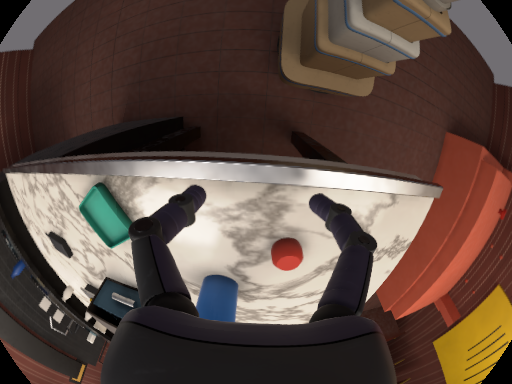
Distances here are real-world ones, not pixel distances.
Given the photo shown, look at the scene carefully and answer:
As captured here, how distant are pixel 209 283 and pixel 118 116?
4.419ft

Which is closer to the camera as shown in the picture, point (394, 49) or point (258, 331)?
point (258, 331)

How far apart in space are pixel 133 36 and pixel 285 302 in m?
1.595

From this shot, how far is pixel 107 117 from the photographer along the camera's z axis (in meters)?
0.930

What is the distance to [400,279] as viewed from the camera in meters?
1.349

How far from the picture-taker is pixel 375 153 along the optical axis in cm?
103.6

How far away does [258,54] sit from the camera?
2.607 ft

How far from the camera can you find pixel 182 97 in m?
0.910

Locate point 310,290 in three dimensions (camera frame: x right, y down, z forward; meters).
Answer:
(0.095, 0.172, 0.268)

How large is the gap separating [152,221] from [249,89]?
1008 millimetres

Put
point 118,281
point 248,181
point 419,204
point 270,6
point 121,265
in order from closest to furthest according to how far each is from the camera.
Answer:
point 248,181, point 419,204, point 121,265, point 118,281, point 270,6

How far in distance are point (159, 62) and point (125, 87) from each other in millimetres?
314

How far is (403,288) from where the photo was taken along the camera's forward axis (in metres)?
1.260

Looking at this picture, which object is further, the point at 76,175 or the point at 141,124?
the point at 141,124

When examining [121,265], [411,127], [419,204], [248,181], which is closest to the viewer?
[248,181]

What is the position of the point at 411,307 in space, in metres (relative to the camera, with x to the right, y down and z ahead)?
(1.697, 1.261, 1.108)

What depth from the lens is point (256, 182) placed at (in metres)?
0.166

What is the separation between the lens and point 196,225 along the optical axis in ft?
0.670

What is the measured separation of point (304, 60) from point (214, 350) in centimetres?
84.8

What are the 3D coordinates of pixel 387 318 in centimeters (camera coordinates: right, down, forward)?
(234.6, 225.7, 197.8)

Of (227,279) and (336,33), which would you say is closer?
(227,279)

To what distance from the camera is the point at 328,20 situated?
35.6cm

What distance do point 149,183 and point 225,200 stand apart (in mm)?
92
